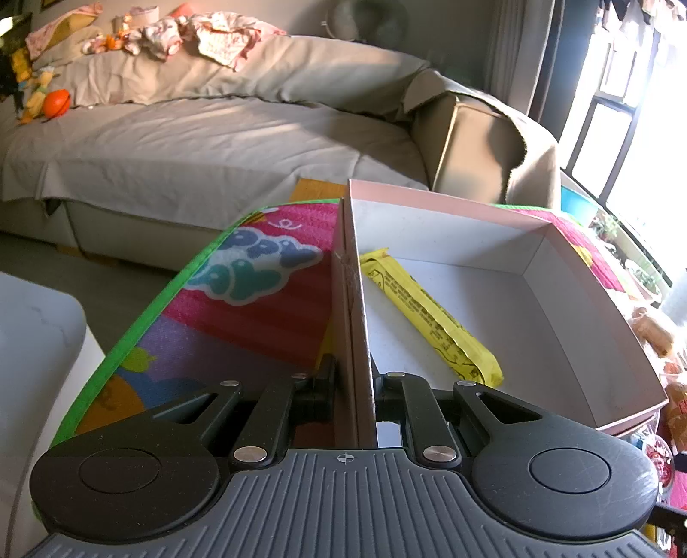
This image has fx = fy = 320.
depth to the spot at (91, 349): 29.8 centimetres
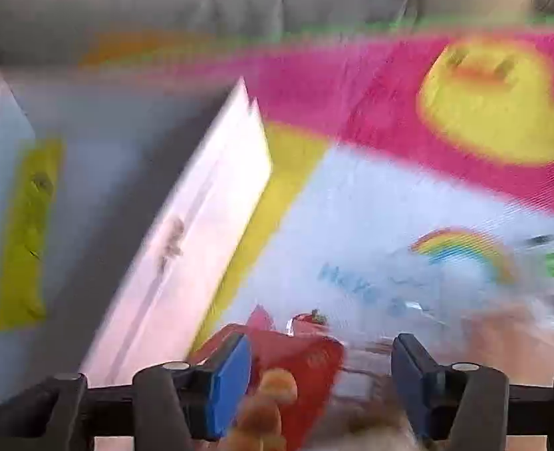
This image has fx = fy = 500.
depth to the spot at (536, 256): 22.7 centimetres
